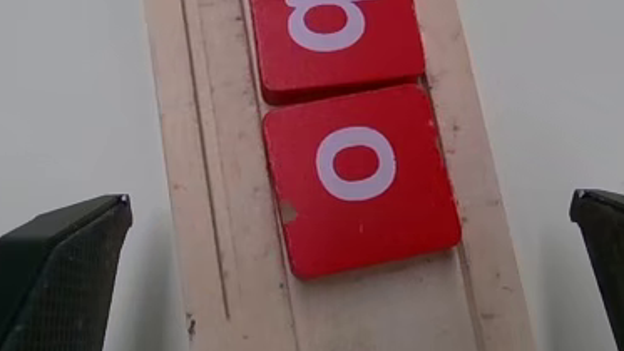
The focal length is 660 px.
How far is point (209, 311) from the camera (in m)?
0.106
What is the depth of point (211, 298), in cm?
10.6
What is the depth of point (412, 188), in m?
0.105
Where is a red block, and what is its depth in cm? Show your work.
Pixel: (357, 162)
Opposite edges: (276, 197), (443, 163)
Apparent span = √((443 − 276)² + (197 − 163)²) = 170 px
Physical span ≈ 2.7 cm
Depth = focal length × physical span / apparent span = 660 × 2.7 / 170 = 10.5 cm
